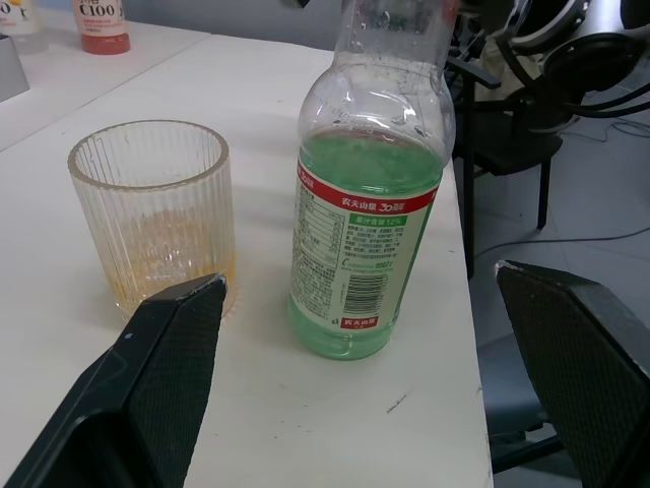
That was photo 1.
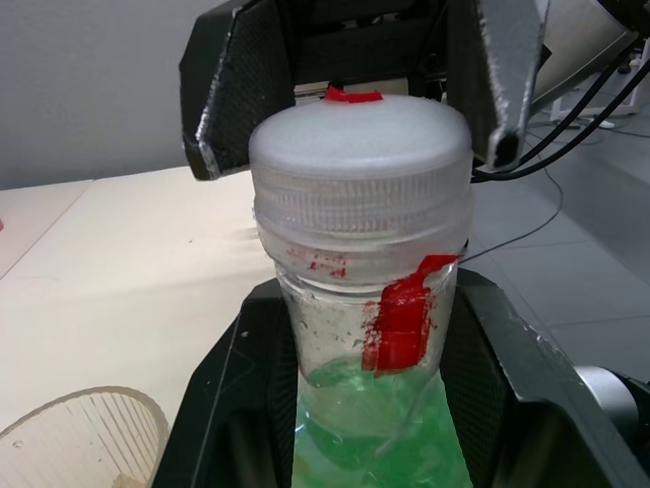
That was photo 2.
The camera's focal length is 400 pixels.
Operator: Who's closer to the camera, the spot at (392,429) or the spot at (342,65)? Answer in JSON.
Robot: {"value": "spot at (392,429)"}
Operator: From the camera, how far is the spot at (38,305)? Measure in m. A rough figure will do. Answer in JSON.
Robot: {"value_m": 0.36}
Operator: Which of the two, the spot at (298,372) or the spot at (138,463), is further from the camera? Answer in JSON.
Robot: {"value": "spot at (138,463)"}
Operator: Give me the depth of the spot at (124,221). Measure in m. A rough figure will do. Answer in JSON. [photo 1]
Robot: {"value_m": 0.17}
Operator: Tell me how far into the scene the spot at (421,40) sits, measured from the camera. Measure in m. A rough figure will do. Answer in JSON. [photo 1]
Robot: {"value_m": 0.14}
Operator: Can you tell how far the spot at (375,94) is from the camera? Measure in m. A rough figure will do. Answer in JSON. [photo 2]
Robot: {"value_m": 0.07}
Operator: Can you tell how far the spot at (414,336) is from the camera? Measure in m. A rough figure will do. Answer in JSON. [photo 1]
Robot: {"value_m": 0.23}
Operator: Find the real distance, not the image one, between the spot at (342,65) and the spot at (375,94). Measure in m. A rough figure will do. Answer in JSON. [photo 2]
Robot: {"value_m": 0.05}
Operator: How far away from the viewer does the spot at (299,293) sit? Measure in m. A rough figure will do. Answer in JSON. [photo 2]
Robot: {"value_m": 0.07}
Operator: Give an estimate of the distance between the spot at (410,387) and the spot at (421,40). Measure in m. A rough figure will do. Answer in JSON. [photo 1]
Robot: {"value_m": 0.16}
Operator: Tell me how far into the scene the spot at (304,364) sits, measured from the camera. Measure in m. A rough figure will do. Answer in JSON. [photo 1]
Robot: {"value_m": 0.21}
